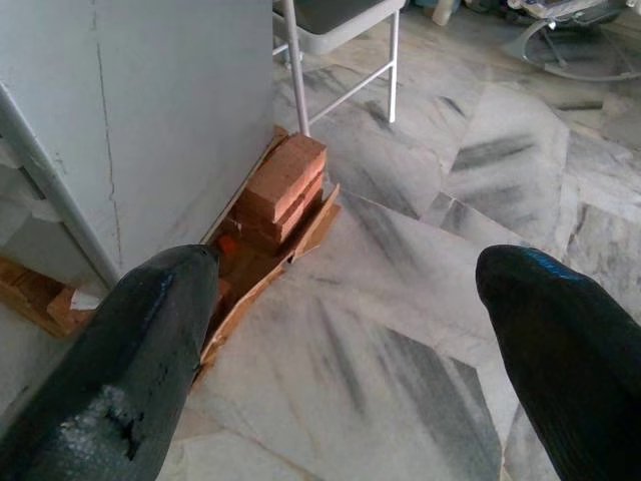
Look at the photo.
How far is the surface at (555, 315) from the surface at (137, 178)? -> 47.0 centimetres
Determine whether the surface at (571, 160) is positioned at a distance of less than 55 centimetres from the camera. Return a boolean. -> False
Give me the direct distance from the surface at (74, 102) to the surface at (591, 170). -> 135.6 centimetres
